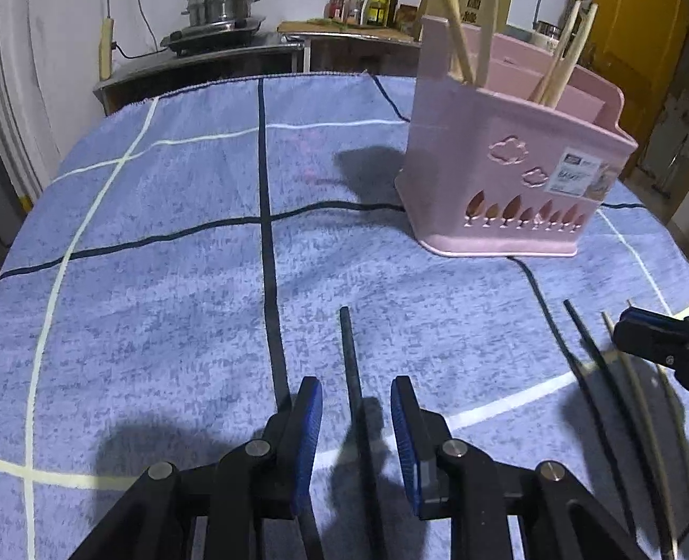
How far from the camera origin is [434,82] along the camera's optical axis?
0.539ft

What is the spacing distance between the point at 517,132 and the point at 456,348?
119 millimetres

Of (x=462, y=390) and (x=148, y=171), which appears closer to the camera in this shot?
(x=462, y=390)

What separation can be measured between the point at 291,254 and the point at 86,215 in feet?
0.661

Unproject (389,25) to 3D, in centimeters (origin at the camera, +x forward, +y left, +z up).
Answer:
(108.2, -17.4, 111.1)

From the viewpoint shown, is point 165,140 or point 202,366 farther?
point 165,140

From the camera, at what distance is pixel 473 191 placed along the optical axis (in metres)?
0.173

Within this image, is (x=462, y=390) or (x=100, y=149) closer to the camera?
(x=462, y=390)

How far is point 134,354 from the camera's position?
141mm

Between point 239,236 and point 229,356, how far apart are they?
0.084 metres

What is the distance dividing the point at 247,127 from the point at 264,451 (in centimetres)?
32.6

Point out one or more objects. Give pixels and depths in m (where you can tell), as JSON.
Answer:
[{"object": "pink utensil basket", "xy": [512, 159], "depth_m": 0.155}, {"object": "tablecloth", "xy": [162, 271], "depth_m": 0.177}, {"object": "yellow door", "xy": [634, 27]}, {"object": "black chopstick", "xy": [583, 334], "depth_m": 0.168}, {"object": "steel pot", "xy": [223, 0]}]

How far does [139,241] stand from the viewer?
0.639 feet

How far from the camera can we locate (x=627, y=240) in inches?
9.60

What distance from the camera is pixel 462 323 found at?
0.552 ft

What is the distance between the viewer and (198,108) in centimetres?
34.4

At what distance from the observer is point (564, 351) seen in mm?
160

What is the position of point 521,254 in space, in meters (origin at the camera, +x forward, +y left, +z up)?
(0.207, -0.126, 0.020)
